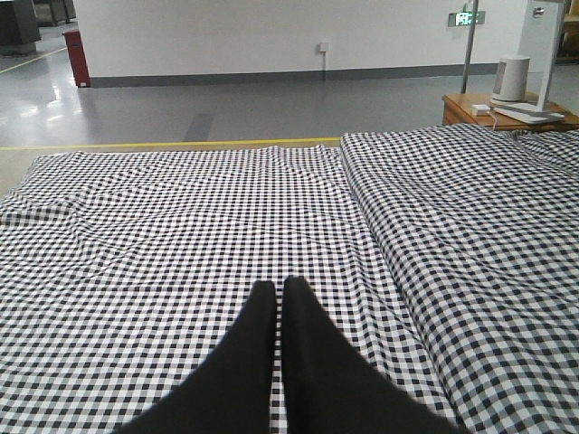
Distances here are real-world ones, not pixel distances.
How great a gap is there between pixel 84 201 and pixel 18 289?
0.370 meters

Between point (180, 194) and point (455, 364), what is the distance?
0.827 m

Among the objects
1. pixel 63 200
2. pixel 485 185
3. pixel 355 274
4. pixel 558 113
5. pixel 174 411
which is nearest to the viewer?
pixel 174 411

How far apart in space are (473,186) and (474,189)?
0.055ft

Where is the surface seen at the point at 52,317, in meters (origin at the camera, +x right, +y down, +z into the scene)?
(-0.397, 0.208, 0.788)

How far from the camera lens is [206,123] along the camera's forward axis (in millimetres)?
3496

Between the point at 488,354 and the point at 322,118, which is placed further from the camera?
the point at 322,118

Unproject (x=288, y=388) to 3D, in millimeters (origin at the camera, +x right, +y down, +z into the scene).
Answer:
(2, 36, 86)

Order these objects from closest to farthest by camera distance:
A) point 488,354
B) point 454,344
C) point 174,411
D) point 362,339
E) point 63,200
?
point 174,411 → point 488,354 → point 454,344 → point 362,339 → point 63,200

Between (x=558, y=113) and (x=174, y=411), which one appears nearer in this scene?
(x=174, y=411)

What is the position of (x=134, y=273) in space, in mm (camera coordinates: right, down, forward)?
(-290, 150, 897)

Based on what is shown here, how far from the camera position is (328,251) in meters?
0.944

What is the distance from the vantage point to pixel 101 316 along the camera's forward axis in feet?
2.573

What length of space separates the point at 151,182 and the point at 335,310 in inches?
29.04

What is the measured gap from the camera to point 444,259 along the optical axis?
0.778 meters

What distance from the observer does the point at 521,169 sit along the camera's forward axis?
1075 millimetres

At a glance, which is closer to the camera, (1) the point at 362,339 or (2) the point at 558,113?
(1) the point at 362,339

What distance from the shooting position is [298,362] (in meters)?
0.084

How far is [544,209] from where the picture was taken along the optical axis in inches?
35.35

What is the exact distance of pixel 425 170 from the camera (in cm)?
114.7

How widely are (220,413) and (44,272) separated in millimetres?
974

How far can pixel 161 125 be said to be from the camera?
3519 millimetres

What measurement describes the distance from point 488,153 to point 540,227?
1.266 feet
